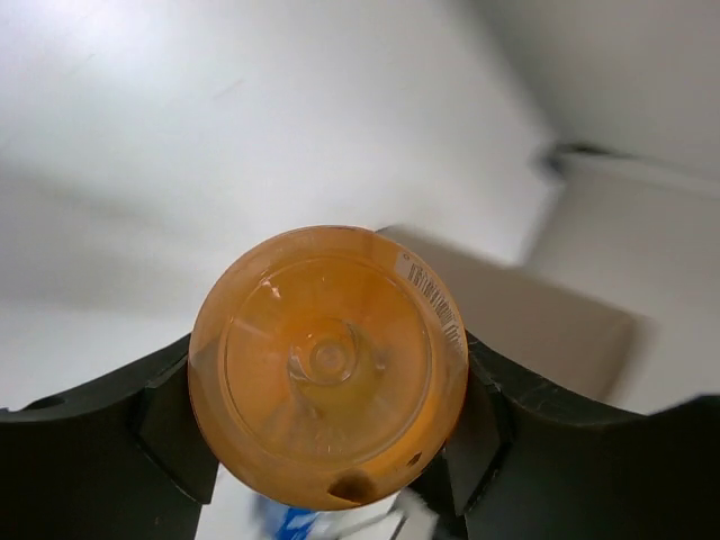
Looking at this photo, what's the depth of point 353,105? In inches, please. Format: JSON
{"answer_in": 14.9}
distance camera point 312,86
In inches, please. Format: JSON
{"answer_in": 13.5}
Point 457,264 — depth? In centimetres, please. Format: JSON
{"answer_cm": 41.1}
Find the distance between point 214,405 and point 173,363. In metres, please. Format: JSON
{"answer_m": 0.013}
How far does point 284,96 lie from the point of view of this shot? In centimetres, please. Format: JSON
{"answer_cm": 33.1}
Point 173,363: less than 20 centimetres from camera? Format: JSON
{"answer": true}
